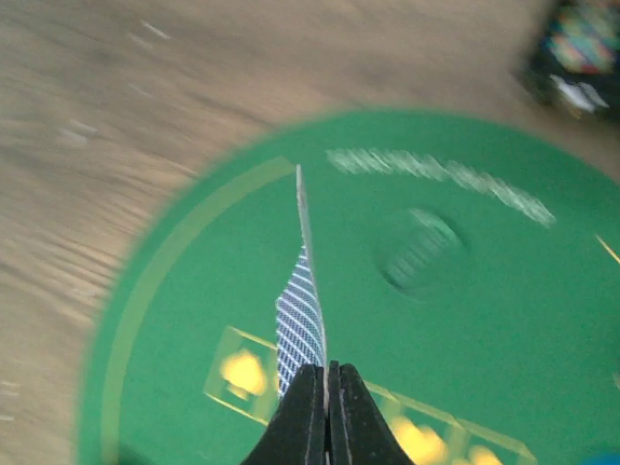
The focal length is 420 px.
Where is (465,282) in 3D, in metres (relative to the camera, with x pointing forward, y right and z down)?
(0.294, 0.110, 0.035)

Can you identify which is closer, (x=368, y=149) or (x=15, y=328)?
(x=368, y=149)

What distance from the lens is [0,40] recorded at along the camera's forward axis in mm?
503

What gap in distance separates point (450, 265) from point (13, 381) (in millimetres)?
401

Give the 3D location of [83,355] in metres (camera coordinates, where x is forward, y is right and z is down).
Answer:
(0.374, -0.201, 0.109)

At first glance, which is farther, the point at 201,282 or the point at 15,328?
the point at 15,328

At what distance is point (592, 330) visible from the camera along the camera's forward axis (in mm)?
265

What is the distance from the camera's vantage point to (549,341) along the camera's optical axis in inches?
10.65

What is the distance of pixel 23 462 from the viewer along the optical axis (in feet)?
1.207

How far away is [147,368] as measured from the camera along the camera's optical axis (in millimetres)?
351

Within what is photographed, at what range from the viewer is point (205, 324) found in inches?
13.56

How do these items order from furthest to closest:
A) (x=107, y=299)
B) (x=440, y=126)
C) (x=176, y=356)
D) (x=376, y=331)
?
(x=107, y=299) > (x=176, y=356) > (x=440, y=126) > (x=376, y=331)

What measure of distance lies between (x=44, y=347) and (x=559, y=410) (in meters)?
0.422

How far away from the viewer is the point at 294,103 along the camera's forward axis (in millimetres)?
370

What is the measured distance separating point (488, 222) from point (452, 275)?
46 millimetres

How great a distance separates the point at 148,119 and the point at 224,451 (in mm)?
307

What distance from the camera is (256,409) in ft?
1.038

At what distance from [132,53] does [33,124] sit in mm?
133

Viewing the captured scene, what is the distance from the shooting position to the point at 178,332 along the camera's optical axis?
1.147ft

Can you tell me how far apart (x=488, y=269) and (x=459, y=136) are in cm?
10.3

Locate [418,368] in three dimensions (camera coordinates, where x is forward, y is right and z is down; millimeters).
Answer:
(290, 76, 95)

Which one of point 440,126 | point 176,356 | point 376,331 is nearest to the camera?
point 376,331

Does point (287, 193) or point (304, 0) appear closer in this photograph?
point (287, 193)
